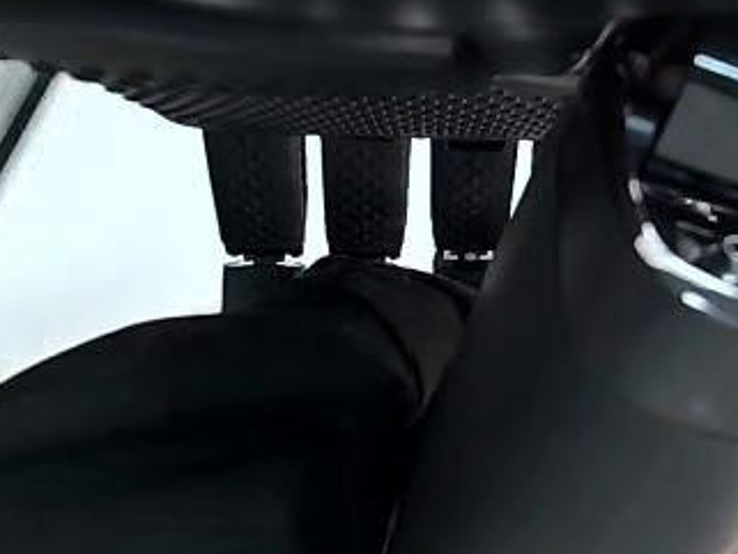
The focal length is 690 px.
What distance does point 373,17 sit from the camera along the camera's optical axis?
6.0 cm

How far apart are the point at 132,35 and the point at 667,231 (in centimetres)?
5.0

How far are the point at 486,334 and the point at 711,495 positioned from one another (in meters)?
0.026

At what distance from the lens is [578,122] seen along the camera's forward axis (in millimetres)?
62

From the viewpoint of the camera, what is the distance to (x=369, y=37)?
0.062 m

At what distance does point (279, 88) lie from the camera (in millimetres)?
77

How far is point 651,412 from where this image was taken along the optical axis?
0.185 feet

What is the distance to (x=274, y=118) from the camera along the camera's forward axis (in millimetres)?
91

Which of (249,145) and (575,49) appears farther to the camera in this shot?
(249,145)

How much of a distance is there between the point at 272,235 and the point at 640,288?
90 millimetres

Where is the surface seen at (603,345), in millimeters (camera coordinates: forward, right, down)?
(57, 20, 6)

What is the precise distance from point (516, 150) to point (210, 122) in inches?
1.97

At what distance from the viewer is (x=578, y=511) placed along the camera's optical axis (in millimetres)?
65

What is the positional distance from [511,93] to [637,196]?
3.3cm

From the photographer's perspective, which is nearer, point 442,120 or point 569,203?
point 569,203

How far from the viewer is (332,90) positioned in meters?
0.078

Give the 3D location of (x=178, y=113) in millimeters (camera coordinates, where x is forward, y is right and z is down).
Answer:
(91, -24, -21)

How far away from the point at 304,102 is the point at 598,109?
0.039 metres

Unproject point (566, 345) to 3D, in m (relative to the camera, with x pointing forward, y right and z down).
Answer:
(0.060, 0.017, 0.006)

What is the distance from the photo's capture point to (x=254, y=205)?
0.422ft
